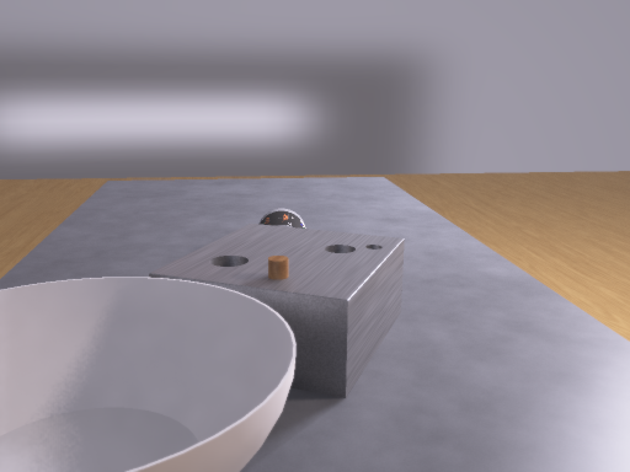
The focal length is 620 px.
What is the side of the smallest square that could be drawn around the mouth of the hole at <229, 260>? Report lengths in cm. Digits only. 2.7
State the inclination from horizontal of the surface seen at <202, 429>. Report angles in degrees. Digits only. 37
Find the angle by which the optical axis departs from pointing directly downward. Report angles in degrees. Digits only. 75
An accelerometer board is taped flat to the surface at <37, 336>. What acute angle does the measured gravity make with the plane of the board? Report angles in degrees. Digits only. 33
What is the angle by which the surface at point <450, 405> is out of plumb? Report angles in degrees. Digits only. 90
